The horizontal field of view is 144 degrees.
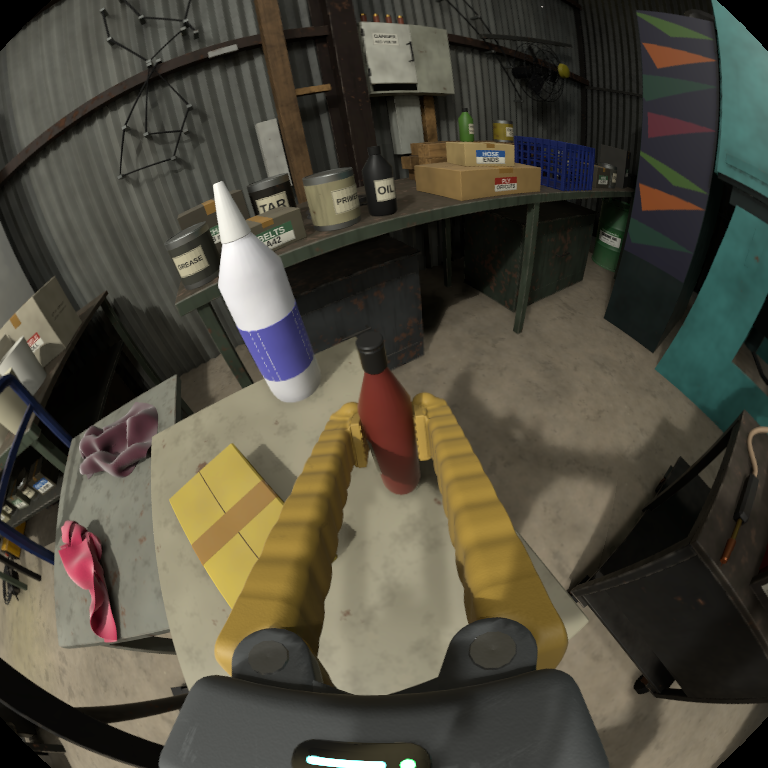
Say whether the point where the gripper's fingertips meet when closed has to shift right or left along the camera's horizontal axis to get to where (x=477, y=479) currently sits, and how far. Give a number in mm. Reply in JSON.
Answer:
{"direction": "right", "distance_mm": 32}

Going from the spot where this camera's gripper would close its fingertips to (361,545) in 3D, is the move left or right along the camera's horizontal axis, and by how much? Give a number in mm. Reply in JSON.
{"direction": "left", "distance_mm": 25}

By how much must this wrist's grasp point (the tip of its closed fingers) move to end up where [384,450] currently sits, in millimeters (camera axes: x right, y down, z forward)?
(-4, 15, -21)

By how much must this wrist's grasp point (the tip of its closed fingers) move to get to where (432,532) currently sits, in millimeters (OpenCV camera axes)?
(38, 101, 17)

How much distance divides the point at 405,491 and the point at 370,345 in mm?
160

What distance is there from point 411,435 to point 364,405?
0.046 m

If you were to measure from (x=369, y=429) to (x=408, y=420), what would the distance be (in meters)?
0.026

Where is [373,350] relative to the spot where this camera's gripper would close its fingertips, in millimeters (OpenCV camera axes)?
(-10, -49, -74)

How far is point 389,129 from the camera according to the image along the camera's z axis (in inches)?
57.91

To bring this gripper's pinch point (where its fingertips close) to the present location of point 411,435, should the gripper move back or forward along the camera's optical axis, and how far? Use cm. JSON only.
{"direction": "back", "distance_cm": 2.0}

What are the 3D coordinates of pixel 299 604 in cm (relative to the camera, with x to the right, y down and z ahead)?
(-2.3, 6.0, 6.6)

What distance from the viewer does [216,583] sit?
19.3 cm

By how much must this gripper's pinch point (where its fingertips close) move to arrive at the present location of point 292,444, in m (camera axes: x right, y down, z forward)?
(-0.110, 0.038, 0.104)

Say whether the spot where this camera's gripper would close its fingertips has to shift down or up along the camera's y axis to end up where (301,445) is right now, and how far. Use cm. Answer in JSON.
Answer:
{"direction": "down", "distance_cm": 3.8}

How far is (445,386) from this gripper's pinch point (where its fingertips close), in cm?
125.8

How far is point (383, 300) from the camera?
4.195ft

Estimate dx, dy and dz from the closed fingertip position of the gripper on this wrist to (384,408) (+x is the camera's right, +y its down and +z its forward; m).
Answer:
(-0.005, -0.017, -0.049)

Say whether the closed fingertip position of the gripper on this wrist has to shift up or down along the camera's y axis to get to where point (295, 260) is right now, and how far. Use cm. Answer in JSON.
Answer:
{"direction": "up", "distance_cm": 38.9}

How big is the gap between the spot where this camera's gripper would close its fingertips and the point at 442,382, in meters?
1.276

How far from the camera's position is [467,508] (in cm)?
9.5
